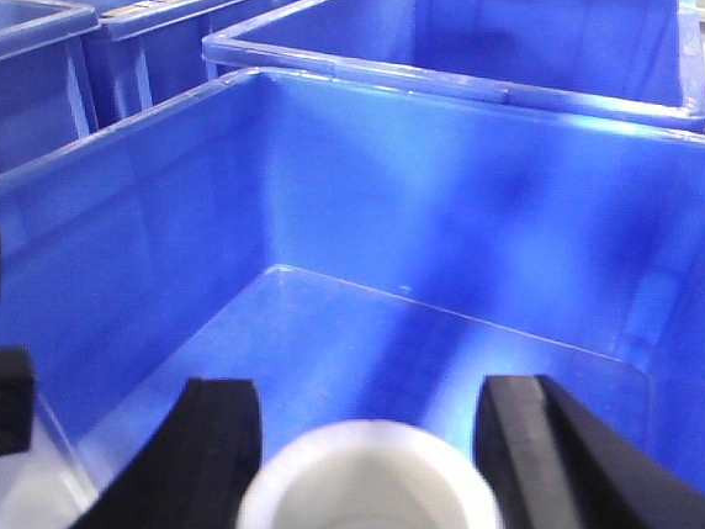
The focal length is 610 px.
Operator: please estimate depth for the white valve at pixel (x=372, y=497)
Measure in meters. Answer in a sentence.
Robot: The white valve at pixel (x=372, y=497) is at a depth of 0.109 m.
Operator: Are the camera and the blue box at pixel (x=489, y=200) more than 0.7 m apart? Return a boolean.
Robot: False
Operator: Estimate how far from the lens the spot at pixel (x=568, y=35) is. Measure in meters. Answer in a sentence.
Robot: The spot at pixel (x=568, y=35) lies at roughly 0.744 m from the camera.
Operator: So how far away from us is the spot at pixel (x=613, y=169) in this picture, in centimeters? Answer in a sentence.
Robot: Seen from the camera, the spot at pixel (x=613, y=169) lies at a depth of 36.5 cm.
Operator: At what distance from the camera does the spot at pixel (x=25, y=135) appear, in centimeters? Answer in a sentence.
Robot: Looking through the camera, the spot at pixel (x=25, y=135) is about 47.0 cm away.
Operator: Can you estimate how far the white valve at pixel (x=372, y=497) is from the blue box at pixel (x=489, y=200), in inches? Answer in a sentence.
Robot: The actual distance between the blue box at pixel (x=489, y=200) and the white valve at pixel (x=372, y=497) is close to 12.9 in.
